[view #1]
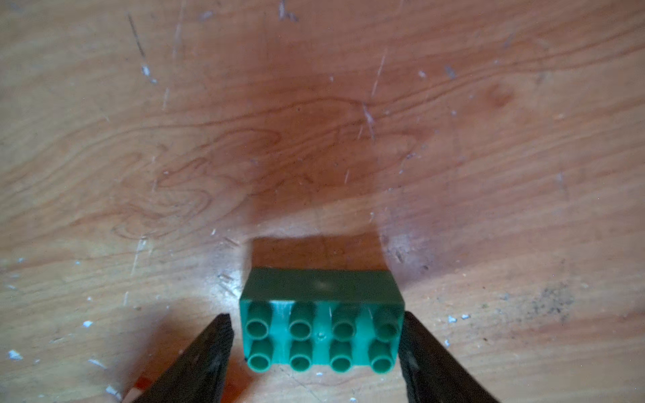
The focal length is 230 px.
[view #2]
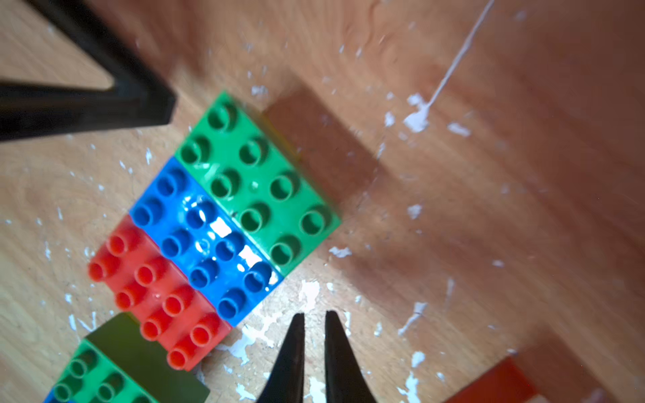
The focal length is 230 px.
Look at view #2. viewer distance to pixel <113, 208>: 14.1 cm
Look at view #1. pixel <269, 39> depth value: 7.9 cm
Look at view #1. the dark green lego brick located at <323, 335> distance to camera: 9.0 cm
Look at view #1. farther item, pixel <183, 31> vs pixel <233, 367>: Pixel <233, 367>
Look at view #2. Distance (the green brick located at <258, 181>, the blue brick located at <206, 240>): 3.5 cm
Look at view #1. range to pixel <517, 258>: 10.4 cm
